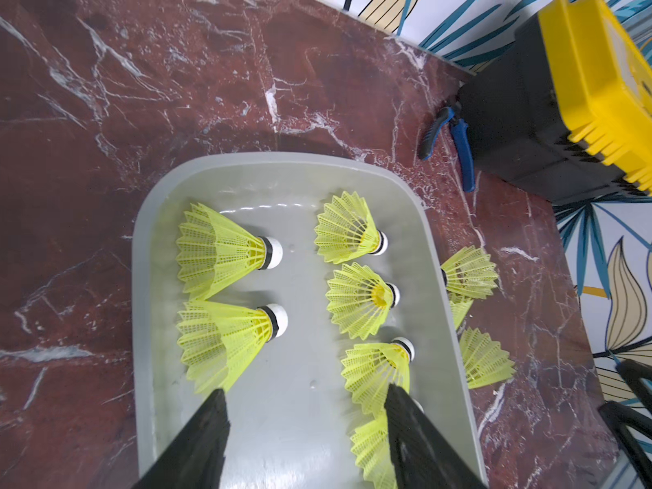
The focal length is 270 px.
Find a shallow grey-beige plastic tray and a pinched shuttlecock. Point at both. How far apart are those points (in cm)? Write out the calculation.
Shallow grey-beige plastic tray: pixel (295, 416), depth ≈ 23.5 cm
Pinched shuttlecock: pixel (349, 236), depth ≈ 25.5 cm
Difference across the image ≈ 15.3 cm
Depth difference = 25.5 - 23.5 = 2.0 cm
Straight-line distance = sqrt(difference across the image^2 + depth difference^2) = sqrt(15.3^2 + 2.0^2) = 15.4 cm
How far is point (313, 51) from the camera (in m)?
0.337
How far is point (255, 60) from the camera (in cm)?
29.2
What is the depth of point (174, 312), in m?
0.204
